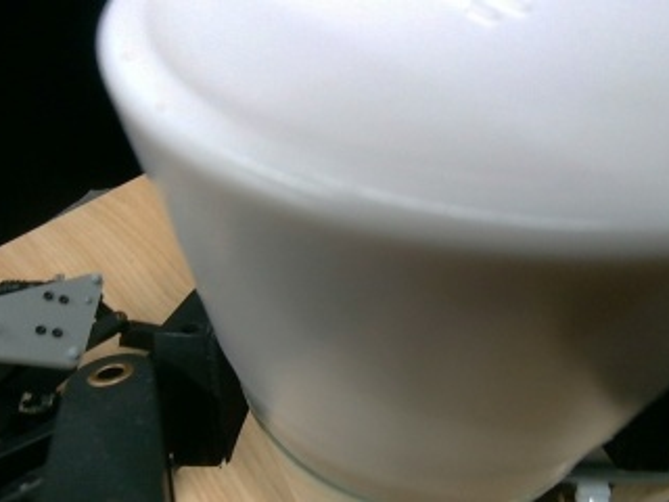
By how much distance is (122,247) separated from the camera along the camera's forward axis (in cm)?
44.1

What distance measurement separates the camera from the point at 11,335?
219mm

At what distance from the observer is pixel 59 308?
0.778 feet

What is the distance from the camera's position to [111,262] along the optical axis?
42.9cm

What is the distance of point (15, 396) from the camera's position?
0.812 ft

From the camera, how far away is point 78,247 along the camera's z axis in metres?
0.442

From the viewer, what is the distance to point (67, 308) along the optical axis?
0.240 metres
